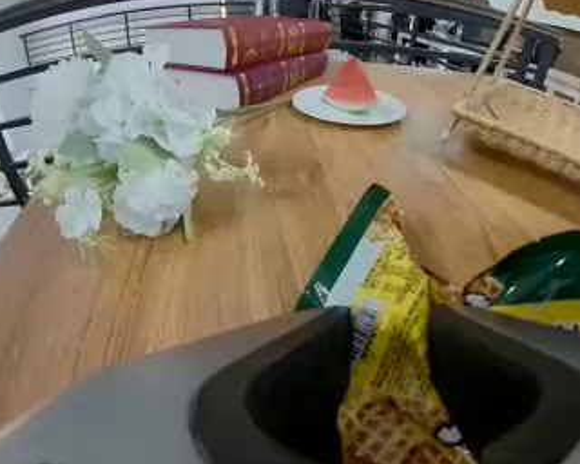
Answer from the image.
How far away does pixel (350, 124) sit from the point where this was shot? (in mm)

287 mm

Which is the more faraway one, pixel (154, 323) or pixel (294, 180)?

pixel (294, 180)

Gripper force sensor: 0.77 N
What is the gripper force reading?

0.77 N

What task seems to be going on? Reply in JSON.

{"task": "picking up or moving a snack packet", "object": "yellow and green packet", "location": "wooden table"}

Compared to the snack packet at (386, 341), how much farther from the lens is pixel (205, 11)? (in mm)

4181 mm

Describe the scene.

A gripper is at a wooden table, with a yellow and green snack packet between its dark fingers and another similar packet to the right. Further back are white flowers, two thick red books, a white plate with a red wedge that looks like watermelon, and a woven basket. Dark railings are visible behind the table.

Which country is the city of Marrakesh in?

Morocco

